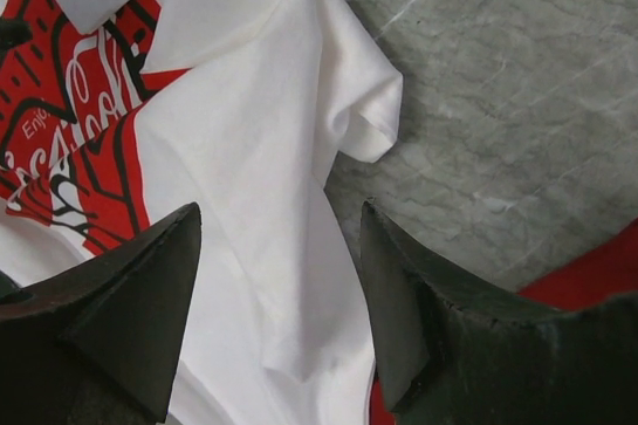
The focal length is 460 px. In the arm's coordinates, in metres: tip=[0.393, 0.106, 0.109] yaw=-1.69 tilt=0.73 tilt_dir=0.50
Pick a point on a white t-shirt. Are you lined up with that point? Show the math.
White t-shirt: at (166, 125)
Spot straight below the gripper: (368, 149)
Error right in the picture ≈ -0.089 m
Error up in the picture ≈ 0.011 m
Picture right, in the arm's axes = (cos(yaw), sin(yaw)) = (cos(-1.69), sin(-1.69)) = (-0.119, -0.993)
Picture up, in the arm's axes = (-sin(yaw), cos(yaw)) = (0.993, -0.119)
Move = error right * picture right + error up * picture up = -0.089 * (-0.119, -0.993) + 0.011 * (0.993, -0.119) = (0.022, 0.087) m
Goal = tip + move = (0.393, 0.106) + (0.022, 0.087) = (0.415, 0.193) m
Distance to move = sqrt(0.022^2 + 0.087^2) = 0.090 m
Lined up (within 0.02 m)? 0.090 >= 0.02, so no
